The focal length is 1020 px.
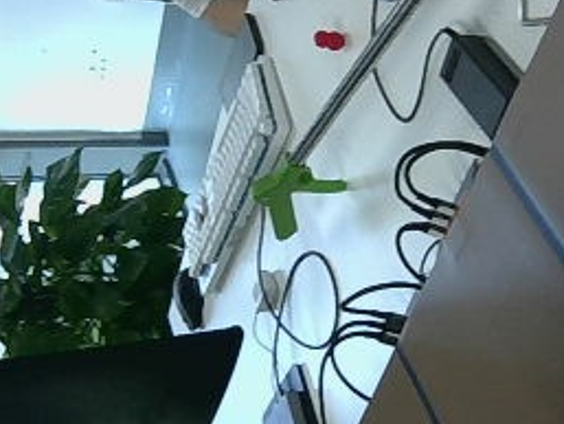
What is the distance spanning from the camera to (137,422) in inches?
46.31

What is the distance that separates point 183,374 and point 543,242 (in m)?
0.531

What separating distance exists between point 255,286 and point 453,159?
56.9 centimetres

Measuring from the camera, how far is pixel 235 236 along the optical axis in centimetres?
151.0

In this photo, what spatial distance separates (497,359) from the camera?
0.784 meters

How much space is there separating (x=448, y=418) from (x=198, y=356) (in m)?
0.352

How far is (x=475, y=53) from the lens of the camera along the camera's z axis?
880 millimetres

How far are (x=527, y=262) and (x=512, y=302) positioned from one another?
0.037 m

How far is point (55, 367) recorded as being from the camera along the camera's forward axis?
104.6cm

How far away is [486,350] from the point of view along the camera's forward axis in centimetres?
79.7

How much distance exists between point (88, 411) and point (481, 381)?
49.7cm

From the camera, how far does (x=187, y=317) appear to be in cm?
171.7

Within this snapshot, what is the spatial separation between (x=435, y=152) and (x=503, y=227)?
0.209m

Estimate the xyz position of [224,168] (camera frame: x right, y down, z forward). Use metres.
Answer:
(-0.083, -0.064, 1.492)

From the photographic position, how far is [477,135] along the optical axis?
3.036ft

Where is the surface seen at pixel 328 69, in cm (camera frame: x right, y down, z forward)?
(5.5, -16.9, 120.2)

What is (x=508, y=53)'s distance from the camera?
2.855ft

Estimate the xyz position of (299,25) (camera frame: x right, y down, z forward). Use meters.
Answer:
(0.022, -0.234, 1.276)
